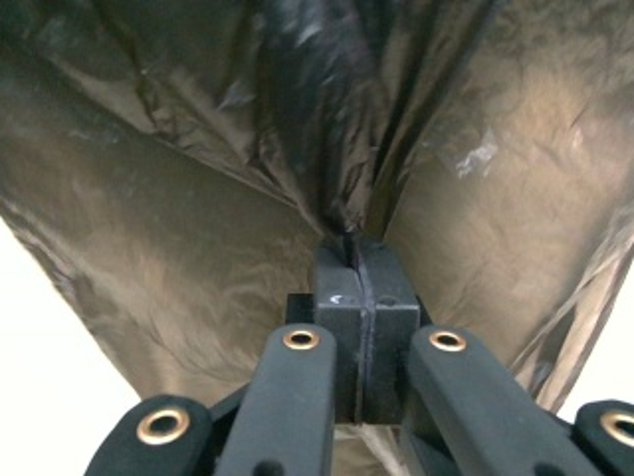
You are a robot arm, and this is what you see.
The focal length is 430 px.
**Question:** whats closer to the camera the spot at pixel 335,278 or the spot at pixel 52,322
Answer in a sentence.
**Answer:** The spot at pixel 335,278 is closest.

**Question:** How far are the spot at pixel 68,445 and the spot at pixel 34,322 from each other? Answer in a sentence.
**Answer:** It comes to 8.3cm.

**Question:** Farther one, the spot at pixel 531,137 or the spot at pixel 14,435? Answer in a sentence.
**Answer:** It's the spot at pixel 14,435.

